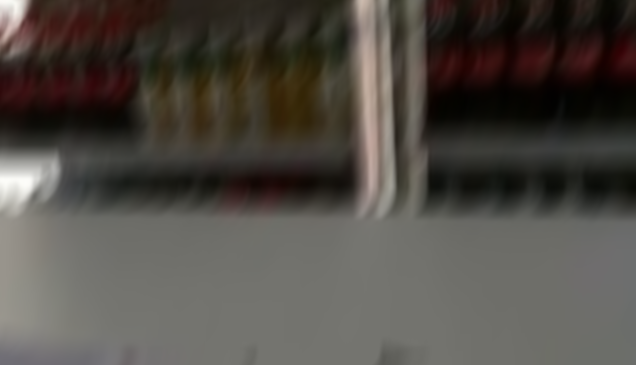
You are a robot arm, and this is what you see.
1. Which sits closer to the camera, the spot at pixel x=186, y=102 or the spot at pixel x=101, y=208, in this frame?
the spot at pixel x=101, y=208
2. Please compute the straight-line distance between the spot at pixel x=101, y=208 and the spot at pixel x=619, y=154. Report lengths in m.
about 0.781 m
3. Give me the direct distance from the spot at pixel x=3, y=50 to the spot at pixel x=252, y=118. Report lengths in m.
about 0.560 m
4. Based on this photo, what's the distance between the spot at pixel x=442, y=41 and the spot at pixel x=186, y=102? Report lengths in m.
about 0.476 m
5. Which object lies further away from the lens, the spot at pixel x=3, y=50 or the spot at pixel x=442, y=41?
the spot at pixel x=3, y=50
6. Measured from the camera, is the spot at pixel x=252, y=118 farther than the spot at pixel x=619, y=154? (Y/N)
Y
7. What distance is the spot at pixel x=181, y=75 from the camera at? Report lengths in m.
about 1.198 m
